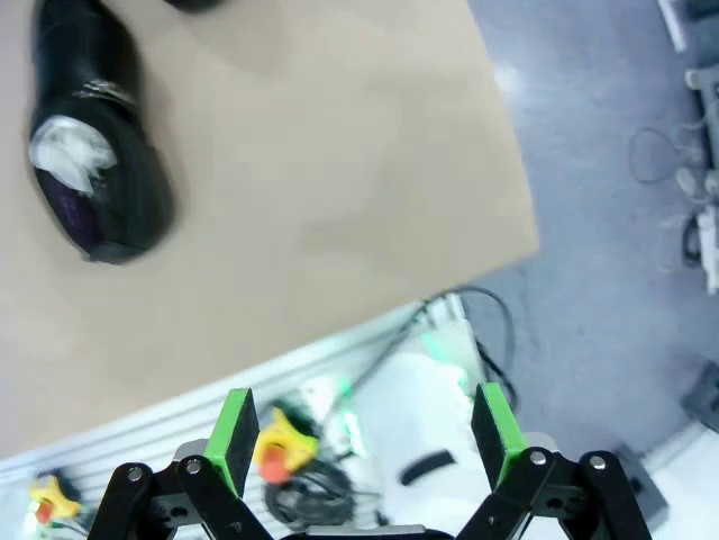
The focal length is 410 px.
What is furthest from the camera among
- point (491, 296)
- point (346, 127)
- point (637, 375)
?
point (637, 375)

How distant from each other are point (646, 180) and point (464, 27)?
58.73 inches

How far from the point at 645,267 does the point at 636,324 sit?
0.28 m

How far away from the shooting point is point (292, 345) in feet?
1.22

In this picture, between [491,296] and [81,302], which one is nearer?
[81,302]

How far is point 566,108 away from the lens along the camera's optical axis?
3.939 ft

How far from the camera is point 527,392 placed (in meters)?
1.56

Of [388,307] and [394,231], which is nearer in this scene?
[394,231]

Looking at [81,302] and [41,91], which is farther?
[81,302]

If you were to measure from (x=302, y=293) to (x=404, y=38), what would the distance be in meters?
0.24

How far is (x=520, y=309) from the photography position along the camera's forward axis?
1.42 metres

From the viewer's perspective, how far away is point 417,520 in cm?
31.3

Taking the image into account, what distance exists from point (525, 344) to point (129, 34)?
1543 millimetres

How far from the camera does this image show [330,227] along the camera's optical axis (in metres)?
0.34

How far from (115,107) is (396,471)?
39.7 centimetres

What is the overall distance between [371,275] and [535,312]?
4.132 ft

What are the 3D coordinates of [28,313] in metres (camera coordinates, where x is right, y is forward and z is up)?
(-0.342, 0.319, -0.035)

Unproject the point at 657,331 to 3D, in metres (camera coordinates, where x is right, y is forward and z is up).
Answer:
(1.442, 1.595, -0.254)

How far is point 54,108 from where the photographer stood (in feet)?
0.63

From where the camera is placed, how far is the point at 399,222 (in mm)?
348

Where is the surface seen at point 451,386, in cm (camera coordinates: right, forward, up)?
(12.0, 51.9, -14.2)

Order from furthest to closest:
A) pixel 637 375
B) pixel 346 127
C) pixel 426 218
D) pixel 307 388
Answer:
pixel 637 375, pixel 307 388, pixel 426 218, pixel 346 127

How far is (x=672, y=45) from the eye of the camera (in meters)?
1.15
